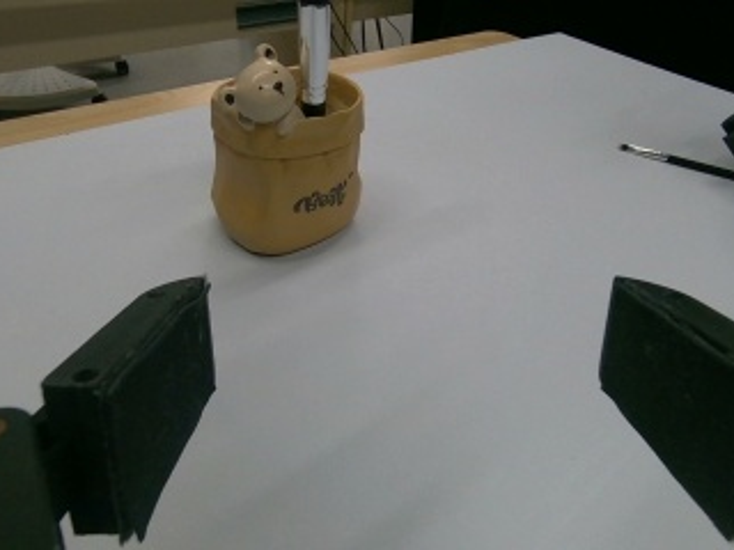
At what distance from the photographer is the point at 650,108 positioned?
0.479 metres

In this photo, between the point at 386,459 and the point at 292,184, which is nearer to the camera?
the point at 386,459

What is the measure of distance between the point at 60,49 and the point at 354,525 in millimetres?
1456

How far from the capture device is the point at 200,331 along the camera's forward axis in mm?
91

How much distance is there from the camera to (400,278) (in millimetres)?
271

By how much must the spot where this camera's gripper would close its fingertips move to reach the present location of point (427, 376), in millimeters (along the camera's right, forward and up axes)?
(20, 109, -38)

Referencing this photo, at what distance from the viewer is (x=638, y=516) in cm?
18.2

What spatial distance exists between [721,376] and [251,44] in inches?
96.35

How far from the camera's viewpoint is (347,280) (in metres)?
0.267

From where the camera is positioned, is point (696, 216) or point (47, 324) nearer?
point (47, 324)

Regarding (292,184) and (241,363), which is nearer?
(241,363)

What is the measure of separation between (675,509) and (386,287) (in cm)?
15.4

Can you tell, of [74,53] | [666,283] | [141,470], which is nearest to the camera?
[141,470]

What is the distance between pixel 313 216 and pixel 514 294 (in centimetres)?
11.6

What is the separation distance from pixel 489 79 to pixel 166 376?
0.509 meters

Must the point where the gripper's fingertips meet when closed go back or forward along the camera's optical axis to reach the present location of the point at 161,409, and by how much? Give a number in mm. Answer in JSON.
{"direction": "back", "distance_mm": 36}

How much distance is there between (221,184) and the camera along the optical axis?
0.265 m

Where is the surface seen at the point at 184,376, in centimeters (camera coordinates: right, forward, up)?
(-3.2, 8.5, -1.8)

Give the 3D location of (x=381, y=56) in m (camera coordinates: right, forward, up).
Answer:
(0.017, 0.592, 0.261)

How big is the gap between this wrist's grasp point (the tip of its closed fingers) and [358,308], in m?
0.139

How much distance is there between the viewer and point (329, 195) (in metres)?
0.265

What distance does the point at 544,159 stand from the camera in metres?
0.388

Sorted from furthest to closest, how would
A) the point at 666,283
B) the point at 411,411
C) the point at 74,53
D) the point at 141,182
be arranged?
the point at 74,53 > the point at 141,182 > the point at 666,283 > the point at 411,411

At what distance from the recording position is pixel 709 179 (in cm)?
38.1

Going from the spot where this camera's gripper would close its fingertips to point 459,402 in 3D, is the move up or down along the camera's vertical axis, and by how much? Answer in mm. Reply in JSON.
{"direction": "down", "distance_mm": 47}

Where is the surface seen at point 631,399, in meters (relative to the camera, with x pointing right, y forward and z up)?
(0.047, 0.089, -0.022)

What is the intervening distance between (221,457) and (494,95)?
16.50 inches
